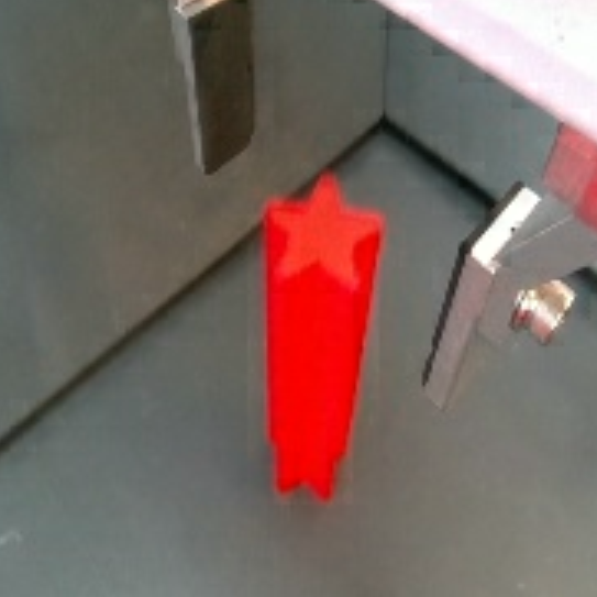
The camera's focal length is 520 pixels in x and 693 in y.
The range from the camera to the spot at (400,568) is 0.201 m.
The range from the camera to the spot at (103,595) is 0.192 m.
The depth at the spot at (522,163) is 0.294 m.
In this image, the depth of the spot at (189,136) is roughly 0.265 m.
The spot at (400,568) lies at a distance from the spot at (189,136) of about 0.183 m.
The picture puts the spot at (578,324) at a depth of 0.268 m.
As far as I can tell, the spot at (229,529) is 0.208 m from the camera.
Taking depth into account, the spot at (578,324) and the spot at (169,278) are 0.210 m apart.
